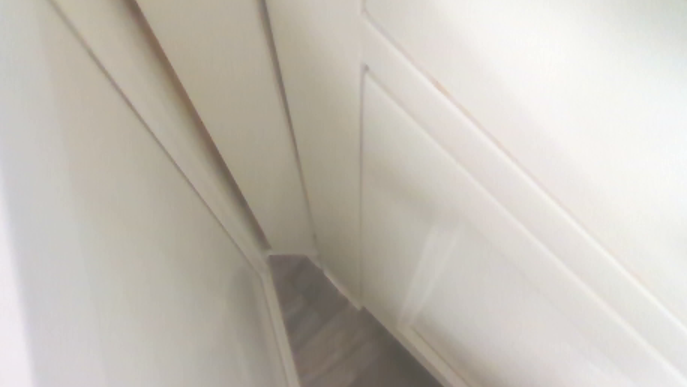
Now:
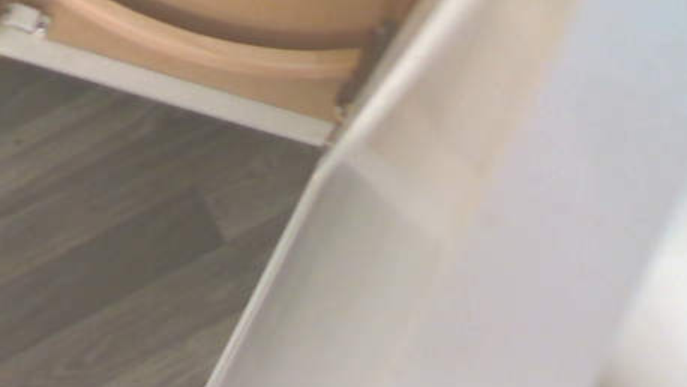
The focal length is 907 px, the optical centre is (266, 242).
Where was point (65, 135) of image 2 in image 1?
hidden
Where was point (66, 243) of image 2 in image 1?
out of view
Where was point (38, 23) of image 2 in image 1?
out of view
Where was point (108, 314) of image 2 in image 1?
out of view
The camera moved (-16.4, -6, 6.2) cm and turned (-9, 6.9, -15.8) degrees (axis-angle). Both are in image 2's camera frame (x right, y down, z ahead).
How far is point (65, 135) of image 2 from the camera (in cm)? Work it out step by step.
Same point in image 1: hidden, so can't triangulate
Estimated depth: about 89.0 cm
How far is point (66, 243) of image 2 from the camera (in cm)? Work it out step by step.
Same point in image 1: out of view, so can't triangulate
Estimated depth: about 88.9 cm
